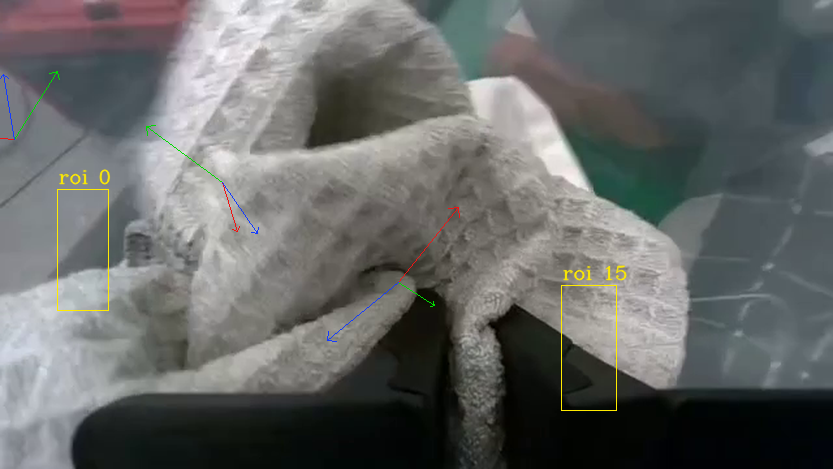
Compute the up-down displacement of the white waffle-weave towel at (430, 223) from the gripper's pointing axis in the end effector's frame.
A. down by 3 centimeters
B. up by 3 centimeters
B

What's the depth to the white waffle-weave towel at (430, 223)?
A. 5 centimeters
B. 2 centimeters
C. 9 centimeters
C

